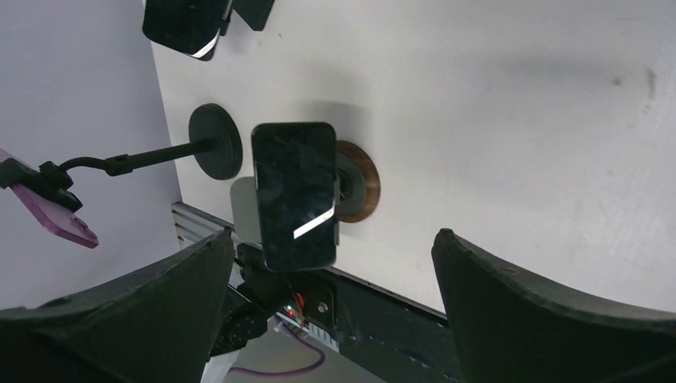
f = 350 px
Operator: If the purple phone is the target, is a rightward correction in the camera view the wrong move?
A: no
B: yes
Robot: B: yes
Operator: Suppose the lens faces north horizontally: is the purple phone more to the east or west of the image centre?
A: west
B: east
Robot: A: west
